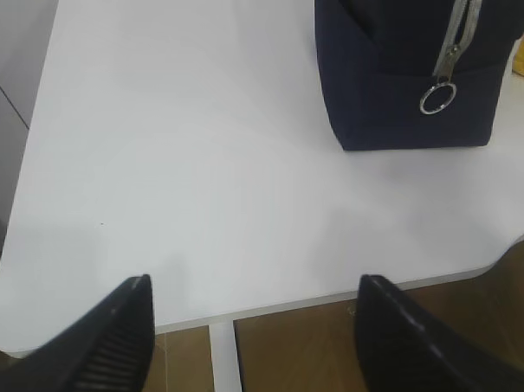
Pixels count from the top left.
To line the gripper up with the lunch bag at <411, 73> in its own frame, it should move 11.7 cm to the right and 4.2 cm up.
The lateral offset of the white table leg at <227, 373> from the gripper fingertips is 2.0 cm to the left.
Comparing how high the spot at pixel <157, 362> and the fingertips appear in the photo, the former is lower.
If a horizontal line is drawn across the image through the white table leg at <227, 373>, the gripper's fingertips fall above it.
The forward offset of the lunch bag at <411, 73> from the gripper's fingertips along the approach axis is 22.6 cm.
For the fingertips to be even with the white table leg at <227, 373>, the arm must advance 17.7 cm.
